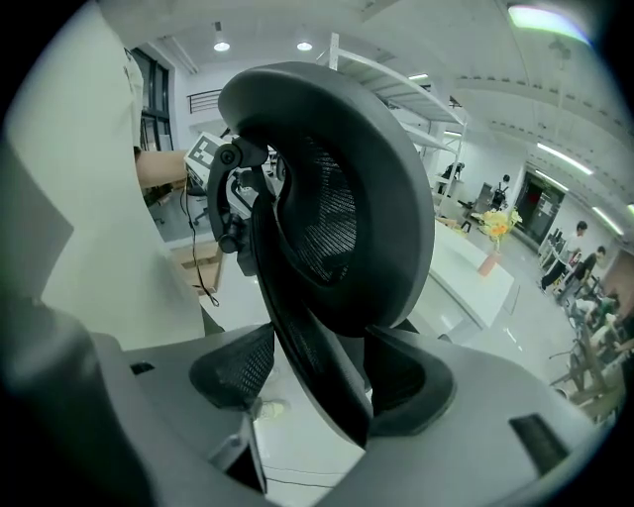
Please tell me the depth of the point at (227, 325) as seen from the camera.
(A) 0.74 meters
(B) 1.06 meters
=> B
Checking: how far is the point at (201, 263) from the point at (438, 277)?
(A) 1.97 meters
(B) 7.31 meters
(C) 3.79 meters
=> A
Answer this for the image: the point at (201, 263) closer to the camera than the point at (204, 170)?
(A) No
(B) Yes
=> A
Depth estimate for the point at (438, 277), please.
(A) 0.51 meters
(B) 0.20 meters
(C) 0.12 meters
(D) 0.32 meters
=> A
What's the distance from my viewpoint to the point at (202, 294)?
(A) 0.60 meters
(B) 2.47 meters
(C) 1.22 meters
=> C
